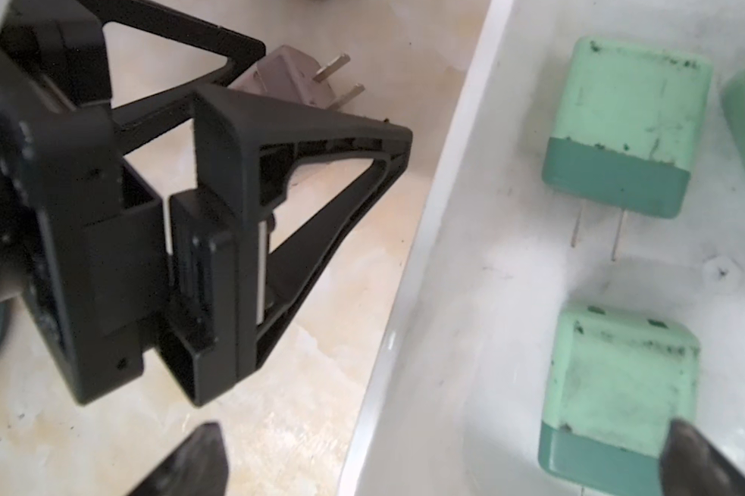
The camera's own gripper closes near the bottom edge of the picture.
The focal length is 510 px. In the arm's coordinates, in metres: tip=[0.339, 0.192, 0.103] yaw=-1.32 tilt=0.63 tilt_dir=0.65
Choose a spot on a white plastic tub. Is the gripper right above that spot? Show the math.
White plastic tub: at (447, 179)
Where the gripper would land: (520, 361)
Offset right in the image ≈ -0.008 m
Offset up in the image ≈ 0.054 m
Image right, in the arm's axes = (cos(yaw), sin(yaw)) = (cos(-1.32), sin(-1.32)) = (0.248, -0.969)
Image up, in the arm's axes = (-sin(yaw), cos(yaw)) = (0.969, 0.248)
Move = offset right × image right + offset up × image up = -0.008 × (0.248, -0.969) + 0.054 × (0.969, 0.248) = (0.050, 0.021) m
Target = tip + move = (0.339, 0.192) + (0.050, 0.021) = (0.389, 0.213) m
Length of the move = √(0.050² + 0.021²) = 0.054 m
Lined up (within 0.02 m)? 0.054 ≥ 0.02, so no
